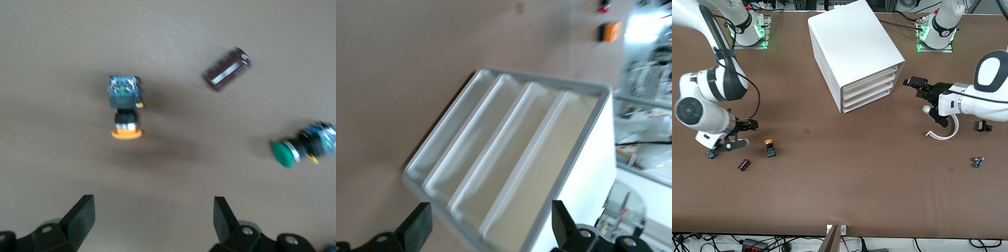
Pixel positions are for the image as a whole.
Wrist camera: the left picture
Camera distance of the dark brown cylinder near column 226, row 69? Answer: Close to 9.5 inches.
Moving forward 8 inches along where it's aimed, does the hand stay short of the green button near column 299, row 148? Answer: Nope
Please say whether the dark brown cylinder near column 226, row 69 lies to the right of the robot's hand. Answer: Yep
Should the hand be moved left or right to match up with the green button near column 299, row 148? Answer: My answer: right.
